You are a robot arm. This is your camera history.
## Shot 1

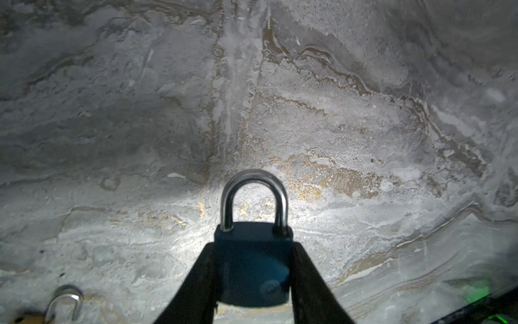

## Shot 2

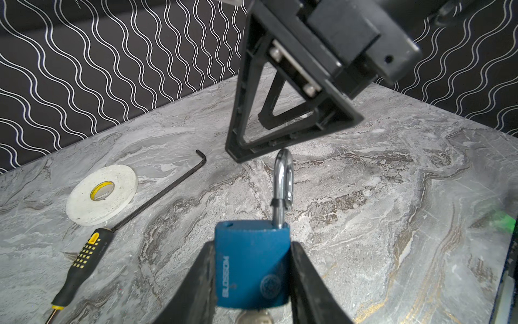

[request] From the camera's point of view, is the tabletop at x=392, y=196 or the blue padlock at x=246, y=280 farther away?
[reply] It's the tabletop.
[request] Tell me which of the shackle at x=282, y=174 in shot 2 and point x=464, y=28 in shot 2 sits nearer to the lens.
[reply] Going with the shackle at x=282, y=174 in shot 2.
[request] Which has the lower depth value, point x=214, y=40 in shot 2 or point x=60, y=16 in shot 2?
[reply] The nearer one is point x=60, y=16 in shot 2.
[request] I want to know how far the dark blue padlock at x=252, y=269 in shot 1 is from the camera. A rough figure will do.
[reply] Its depth is about 81 mm.
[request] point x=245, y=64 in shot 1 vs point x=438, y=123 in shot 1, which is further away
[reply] Point x=438, y=123 in shot 1 is the more distant one.
